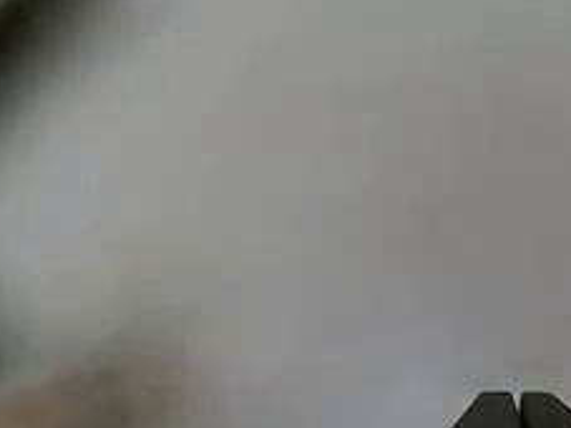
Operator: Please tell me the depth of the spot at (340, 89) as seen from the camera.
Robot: 27.2 cm.
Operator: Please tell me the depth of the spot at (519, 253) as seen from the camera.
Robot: 24.6 cm.
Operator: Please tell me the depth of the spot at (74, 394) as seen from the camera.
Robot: 29.6 cm.
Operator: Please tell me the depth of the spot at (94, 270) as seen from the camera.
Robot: 30.1 cm.
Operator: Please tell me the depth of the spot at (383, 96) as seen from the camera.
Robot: 26.7 cm.
